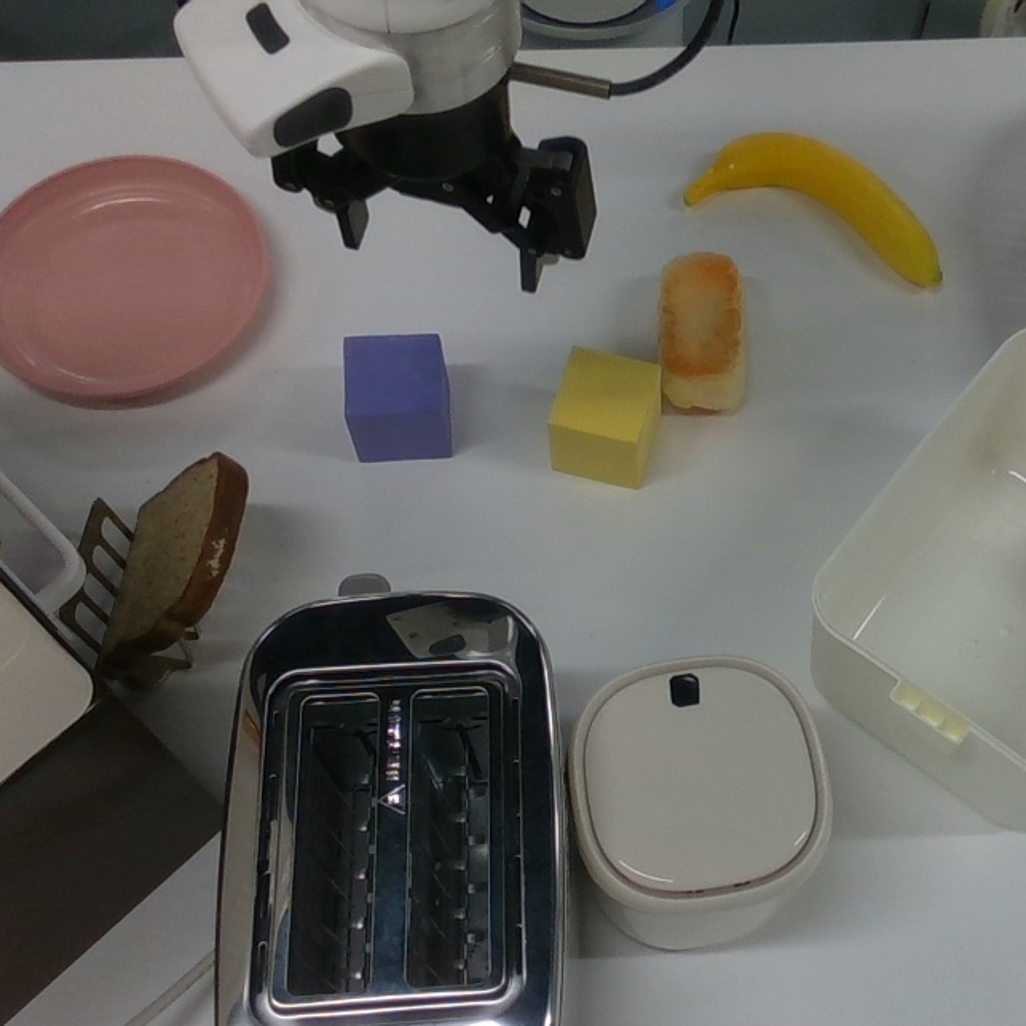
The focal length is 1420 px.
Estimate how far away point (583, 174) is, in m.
0.656
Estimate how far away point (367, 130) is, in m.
0.585
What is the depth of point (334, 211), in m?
0.705
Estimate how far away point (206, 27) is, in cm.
53.0
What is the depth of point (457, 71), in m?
0.541
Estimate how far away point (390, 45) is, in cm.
52.0
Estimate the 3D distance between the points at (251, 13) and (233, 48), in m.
0.015
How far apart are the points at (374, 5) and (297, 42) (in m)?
0.039
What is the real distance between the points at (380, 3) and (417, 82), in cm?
4.1
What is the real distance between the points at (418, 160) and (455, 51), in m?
0.074
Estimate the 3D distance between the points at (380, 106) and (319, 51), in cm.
3.1
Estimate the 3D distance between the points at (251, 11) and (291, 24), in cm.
1.8
